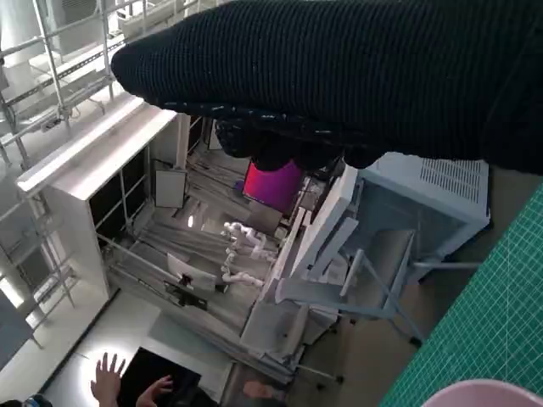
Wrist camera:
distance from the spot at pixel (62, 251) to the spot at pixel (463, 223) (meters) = 3.69
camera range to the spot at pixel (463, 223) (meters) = 1.63
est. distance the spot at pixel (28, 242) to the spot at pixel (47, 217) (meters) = 0.26
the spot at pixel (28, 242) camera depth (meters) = 2.96
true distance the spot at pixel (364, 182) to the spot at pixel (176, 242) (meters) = 3.62
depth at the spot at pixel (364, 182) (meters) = 1.67
